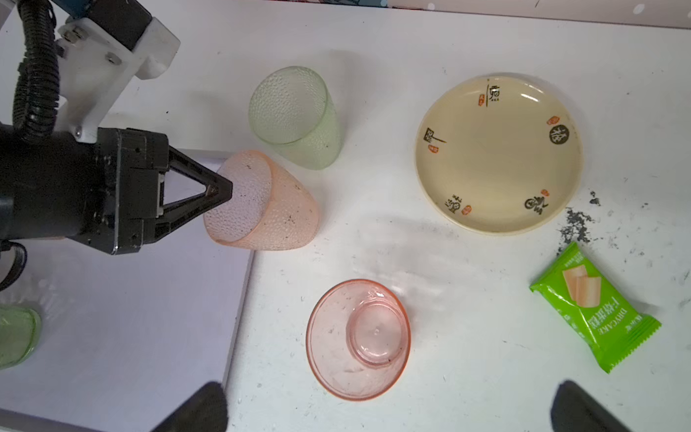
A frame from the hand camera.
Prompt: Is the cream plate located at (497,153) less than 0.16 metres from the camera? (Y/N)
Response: N

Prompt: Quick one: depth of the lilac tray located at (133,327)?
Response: 0.370 metres

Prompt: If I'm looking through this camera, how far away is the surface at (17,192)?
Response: 0.184 metres

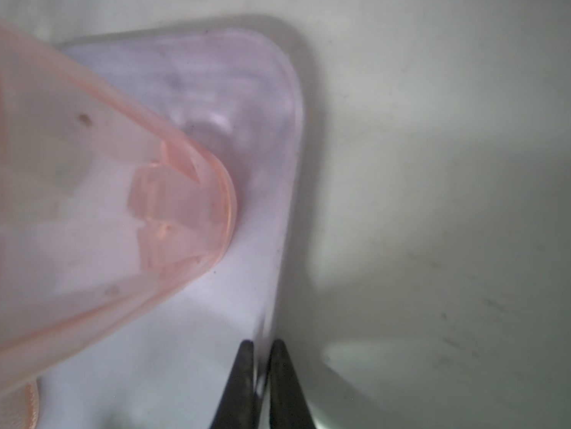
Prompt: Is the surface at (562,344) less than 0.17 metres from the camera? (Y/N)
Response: Y

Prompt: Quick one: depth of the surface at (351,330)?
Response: 0.091 metres

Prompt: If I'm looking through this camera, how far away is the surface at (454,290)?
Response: 0.081 metres

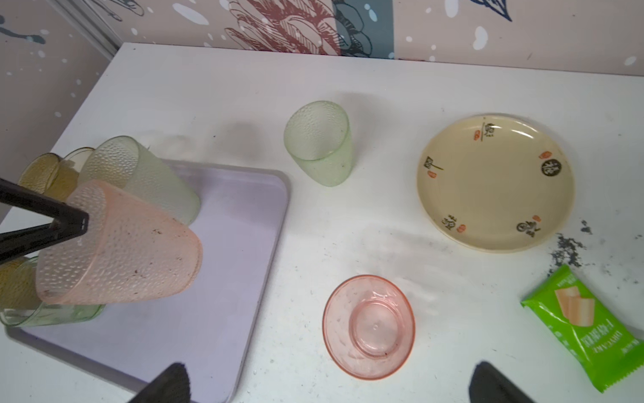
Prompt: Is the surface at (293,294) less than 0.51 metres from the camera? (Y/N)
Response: Y

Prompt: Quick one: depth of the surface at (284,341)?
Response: 0.311 metres

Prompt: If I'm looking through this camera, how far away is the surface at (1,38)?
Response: 0.536 metres

